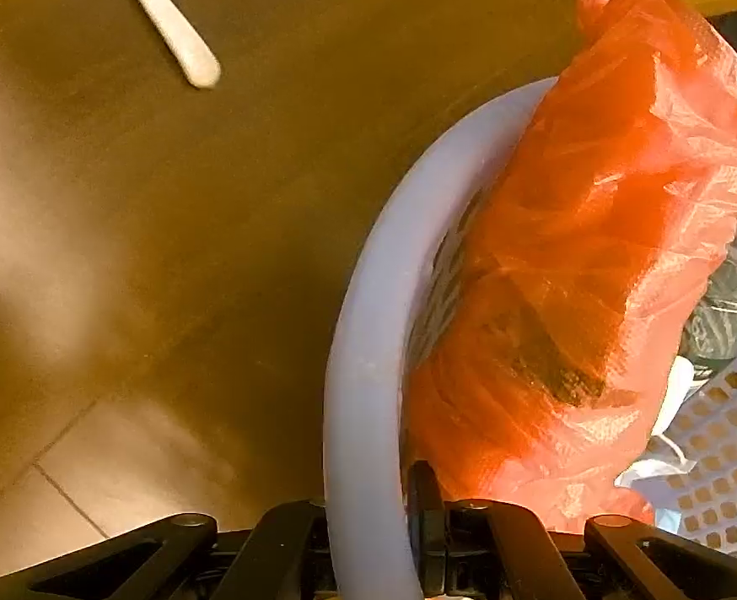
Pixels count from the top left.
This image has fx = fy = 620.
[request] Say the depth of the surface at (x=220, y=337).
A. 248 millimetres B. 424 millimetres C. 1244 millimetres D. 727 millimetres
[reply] A
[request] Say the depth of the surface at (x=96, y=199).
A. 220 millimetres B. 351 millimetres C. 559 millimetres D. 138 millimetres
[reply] A
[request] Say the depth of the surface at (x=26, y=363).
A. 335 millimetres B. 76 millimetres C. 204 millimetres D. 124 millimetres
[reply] C
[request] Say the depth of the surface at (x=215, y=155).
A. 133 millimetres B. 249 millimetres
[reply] B
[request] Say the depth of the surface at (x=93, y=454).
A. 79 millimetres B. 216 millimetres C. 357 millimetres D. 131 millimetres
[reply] B
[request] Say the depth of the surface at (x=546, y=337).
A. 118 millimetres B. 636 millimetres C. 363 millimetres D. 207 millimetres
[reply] A
